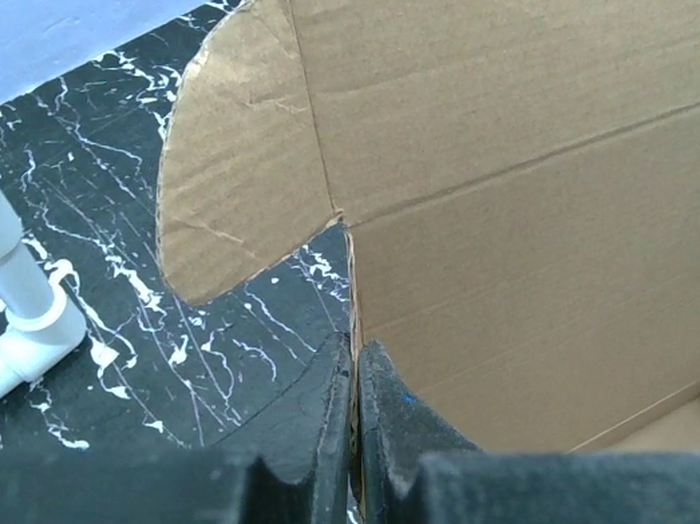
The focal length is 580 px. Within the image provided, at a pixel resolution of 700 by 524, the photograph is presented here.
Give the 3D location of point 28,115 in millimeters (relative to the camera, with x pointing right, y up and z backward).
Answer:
(-267, 122, -489)

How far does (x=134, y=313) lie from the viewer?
39.3 cm

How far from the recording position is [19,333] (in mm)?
339

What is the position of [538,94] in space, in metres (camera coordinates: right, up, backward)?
(0.052, 0.046, -0.158)

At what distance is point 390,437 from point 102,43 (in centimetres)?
55.4

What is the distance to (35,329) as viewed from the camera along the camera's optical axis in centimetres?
33.5

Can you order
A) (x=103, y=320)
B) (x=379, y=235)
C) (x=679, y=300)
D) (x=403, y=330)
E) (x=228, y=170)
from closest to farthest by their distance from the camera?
(x=228, y=170), (x=379, y=235), (x=403, y=330), (x=679, y=300), (x=103, y=320)

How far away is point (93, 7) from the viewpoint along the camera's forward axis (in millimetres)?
508

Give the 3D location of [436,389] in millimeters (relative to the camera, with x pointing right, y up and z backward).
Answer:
(31, -46, -206)

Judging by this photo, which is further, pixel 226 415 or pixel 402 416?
pixel 226 415

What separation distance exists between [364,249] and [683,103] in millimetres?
119

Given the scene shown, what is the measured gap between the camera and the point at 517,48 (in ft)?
0.49

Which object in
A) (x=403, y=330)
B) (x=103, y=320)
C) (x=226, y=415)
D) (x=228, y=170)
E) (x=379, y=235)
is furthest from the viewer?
(x=103, y=320)

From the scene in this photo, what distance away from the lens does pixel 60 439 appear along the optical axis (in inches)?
13.59

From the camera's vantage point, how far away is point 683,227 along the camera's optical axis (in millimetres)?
224

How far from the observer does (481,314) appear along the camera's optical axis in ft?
0.64

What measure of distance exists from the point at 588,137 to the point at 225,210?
0.378ft

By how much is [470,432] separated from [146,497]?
0.724 feet

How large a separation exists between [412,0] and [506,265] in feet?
0.30

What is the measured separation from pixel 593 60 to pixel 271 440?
0.456 ft

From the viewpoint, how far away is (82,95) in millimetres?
505

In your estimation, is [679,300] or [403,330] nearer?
[403,330]

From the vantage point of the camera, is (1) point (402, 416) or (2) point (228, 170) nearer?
(1) point (402, 416)
